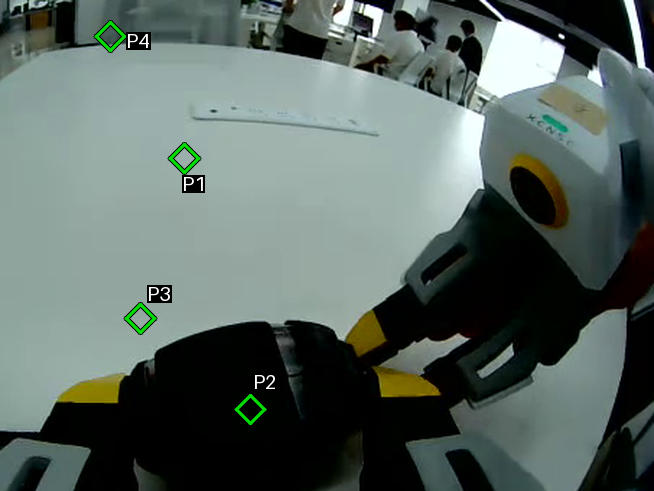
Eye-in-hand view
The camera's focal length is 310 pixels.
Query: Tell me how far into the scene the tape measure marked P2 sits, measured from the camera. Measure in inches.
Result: 2.7 inches
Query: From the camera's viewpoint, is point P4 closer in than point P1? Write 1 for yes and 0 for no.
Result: 0
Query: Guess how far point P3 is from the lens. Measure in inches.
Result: 5.9 inches
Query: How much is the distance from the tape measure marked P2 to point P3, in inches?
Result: 4.7 inches
